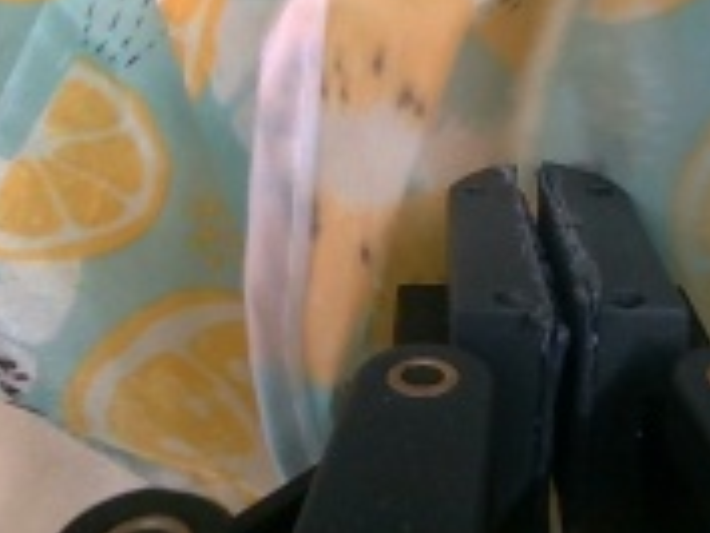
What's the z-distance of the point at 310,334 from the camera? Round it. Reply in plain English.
I'd say 4 inches.

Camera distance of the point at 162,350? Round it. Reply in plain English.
Its depth is about 5 inches.

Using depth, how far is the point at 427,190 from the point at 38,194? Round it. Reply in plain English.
Somewhere around 2 inches.

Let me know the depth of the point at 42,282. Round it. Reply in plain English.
Maybe 5 inches.

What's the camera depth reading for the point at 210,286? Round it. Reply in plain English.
Maybe 5 inches.

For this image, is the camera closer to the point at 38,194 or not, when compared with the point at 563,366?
No.

